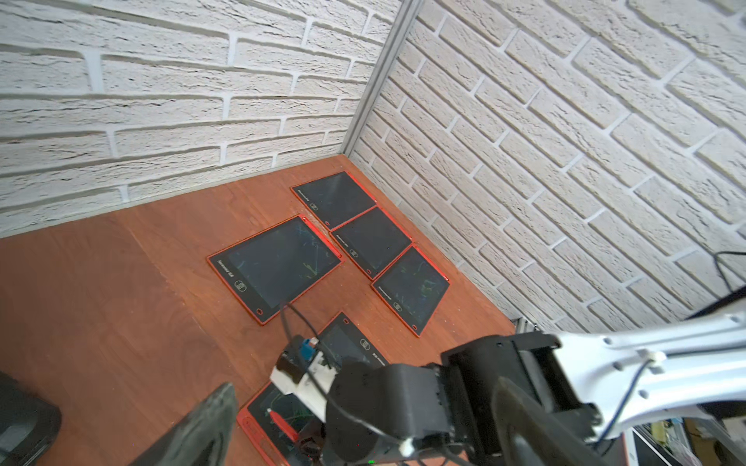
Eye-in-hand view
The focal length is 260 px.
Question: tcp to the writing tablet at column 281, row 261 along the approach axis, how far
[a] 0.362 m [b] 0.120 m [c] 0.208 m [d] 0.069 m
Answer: [a] 0.362 m

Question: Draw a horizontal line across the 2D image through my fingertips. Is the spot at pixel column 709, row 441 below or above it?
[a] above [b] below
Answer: [b] below

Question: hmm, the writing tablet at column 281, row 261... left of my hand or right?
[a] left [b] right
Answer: [a] left

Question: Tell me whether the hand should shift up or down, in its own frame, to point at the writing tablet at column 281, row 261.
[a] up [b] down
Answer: [b] down

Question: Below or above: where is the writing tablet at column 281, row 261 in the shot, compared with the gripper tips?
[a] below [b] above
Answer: [b] above

